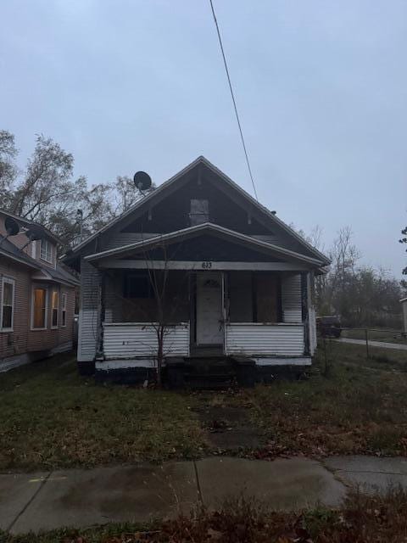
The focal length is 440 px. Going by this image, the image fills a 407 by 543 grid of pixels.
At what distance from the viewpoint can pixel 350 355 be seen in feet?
57.5

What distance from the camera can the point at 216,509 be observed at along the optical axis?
13.2 feet

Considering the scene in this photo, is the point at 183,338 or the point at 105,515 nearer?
the point at 105,515

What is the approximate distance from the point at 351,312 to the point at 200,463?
44.5 meters

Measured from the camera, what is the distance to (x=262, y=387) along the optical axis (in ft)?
33.4

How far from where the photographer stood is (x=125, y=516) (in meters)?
3.96

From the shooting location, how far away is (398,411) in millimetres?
7691

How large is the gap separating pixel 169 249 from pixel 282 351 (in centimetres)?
392

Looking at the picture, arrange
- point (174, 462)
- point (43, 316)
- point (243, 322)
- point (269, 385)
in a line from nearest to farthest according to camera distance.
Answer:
point (174, 462)
point (269, 385)
point (243, 322)
point (43, 316)

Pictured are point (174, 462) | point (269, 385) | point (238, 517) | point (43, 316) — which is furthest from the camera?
point (43, 316)

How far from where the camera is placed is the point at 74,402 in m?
8.41

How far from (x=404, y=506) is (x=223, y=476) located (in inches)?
73.0

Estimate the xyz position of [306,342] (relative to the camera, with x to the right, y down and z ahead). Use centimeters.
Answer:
(270, 185, 1152)

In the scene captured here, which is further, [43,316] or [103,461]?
[43,316]

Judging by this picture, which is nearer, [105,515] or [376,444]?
[105,515]

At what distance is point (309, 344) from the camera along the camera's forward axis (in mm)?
11516

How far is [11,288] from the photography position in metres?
14.4

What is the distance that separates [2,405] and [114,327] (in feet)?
10.6

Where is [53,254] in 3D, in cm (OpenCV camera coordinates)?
(-713, -79, 2094)

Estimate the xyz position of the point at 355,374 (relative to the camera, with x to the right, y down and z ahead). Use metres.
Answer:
(4.25, 2.88, 12.28)

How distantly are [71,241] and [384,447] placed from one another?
36126 millimetres

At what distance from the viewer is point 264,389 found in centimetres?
1002

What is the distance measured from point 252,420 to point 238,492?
2.93 meters
